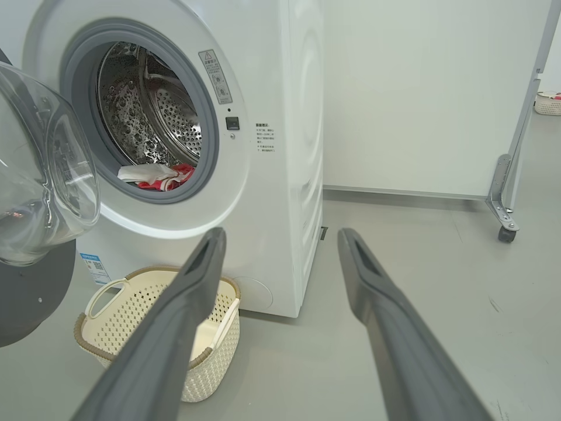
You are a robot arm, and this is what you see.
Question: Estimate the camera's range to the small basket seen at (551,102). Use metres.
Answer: 2.216

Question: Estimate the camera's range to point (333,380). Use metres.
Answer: 0.546

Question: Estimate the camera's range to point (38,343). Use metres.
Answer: 0.648

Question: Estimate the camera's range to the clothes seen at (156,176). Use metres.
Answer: 0.624

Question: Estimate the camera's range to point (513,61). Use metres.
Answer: 0.817

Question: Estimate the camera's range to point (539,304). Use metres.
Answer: 0.692

